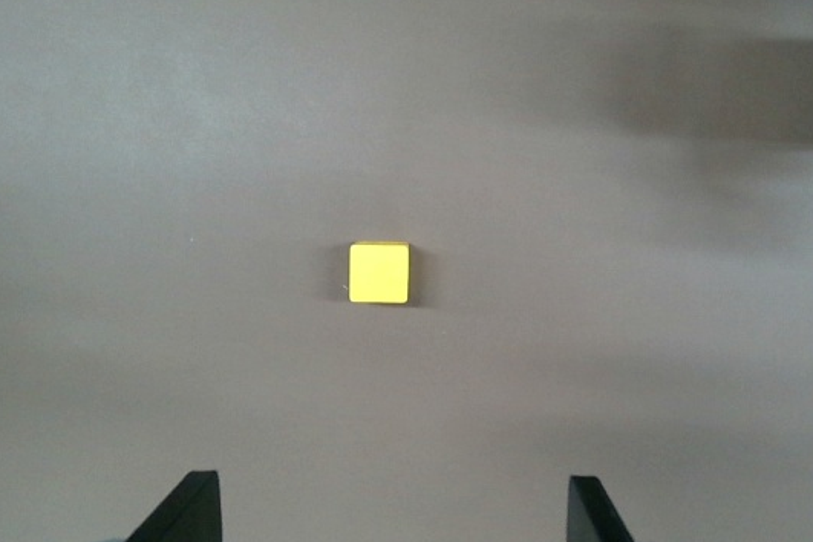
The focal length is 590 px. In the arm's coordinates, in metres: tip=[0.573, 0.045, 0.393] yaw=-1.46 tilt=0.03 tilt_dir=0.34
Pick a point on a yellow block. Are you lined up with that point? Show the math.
Yellow block: at (378, 264)
Where the gripper would land: (426, 303)
Offset right in the image: about -0.038 m
Offset up in the image: about 0.041 m
Image right, in the arm's axes = (cos(yaw), sin(yaw)) = (cos(-1.46), sin(-1.46)) = (0.111, -0.994)
Image up, in the arm's axes = (-sin(yaw), cos(yaw)) = (0.994, 0.111)
Move = offset right * image right + offset up * image up = -0.038 * (0.111, -0.994) + 0.041 * (0.994, 0.111) = (0.037, 0.042) m
New position = tip + move = (0.573, 0.045) + (0.037, 0.042) = (0.610, 0.087) m
Distance to move = sqrt(0.037^2 + 0.042^2) = 0.056 m
Lined up (within 0.02 m)? 0.056 >= 0.02, so no
